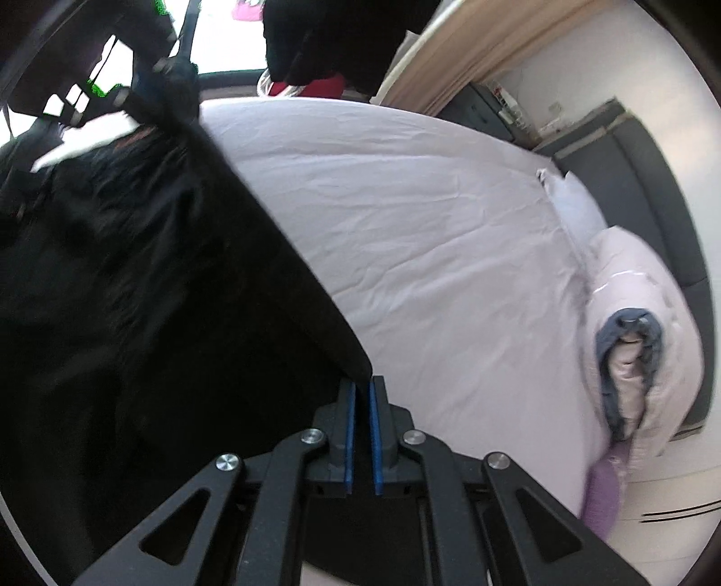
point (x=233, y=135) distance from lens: 247 millimetres
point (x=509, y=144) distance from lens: 740 millimetres
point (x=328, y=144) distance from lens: 312 millimetres
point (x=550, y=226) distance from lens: 666 millimetres
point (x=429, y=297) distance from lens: 318 millimetres
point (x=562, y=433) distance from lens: 401 millimetres
